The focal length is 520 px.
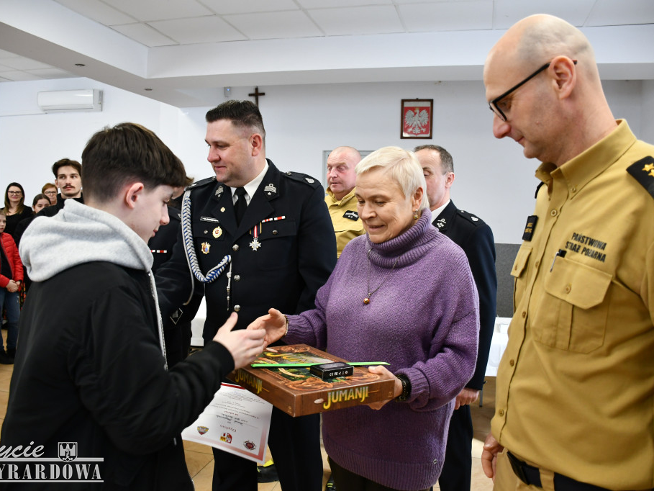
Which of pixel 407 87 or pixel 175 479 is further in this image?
pixel 407 87

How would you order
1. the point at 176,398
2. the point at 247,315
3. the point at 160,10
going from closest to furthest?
the point at 176,398 < the point at 247,315 < the point at 160,10

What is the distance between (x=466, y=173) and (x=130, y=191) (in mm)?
5648

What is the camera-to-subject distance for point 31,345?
101 centimetres

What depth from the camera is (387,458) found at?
1510 millimetres

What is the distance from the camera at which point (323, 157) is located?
6801mm

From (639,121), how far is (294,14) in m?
4.05

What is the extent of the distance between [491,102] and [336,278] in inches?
32.2

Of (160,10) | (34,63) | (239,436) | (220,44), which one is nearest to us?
(239,436)

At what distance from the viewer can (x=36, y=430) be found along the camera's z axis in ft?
3.34

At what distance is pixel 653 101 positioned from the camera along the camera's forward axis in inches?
223

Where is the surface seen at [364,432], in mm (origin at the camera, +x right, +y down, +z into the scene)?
(111, 555, 1551)

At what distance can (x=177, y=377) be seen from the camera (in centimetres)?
108

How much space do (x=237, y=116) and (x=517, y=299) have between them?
1.35 metres

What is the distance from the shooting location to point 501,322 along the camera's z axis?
14.0 feet

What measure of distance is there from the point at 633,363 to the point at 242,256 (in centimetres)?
143

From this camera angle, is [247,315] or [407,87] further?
[407,87]

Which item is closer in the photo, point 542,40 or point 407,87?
point 542,40

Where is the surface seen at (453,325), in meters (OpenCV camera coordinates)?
(0.36, 0.23, 1.50)

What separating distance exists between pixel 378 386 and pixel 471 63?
15.6 ft

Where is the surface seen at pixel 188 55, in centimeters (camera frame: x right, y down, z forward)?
(-158, -217, 596)

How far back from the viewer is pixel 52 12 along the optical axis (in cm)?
489

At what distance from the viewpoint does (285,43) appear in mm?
5709
